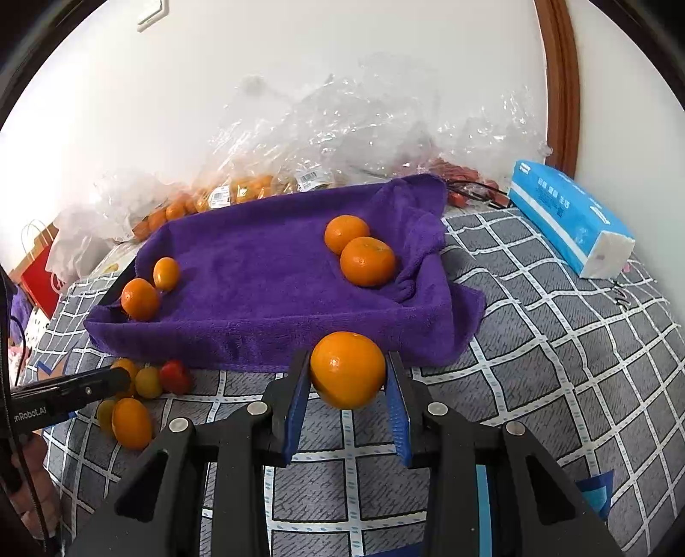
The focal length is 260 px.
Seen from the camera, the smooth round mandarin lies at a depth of 9.8 cm.
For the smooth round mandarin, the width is 3.1 cm.
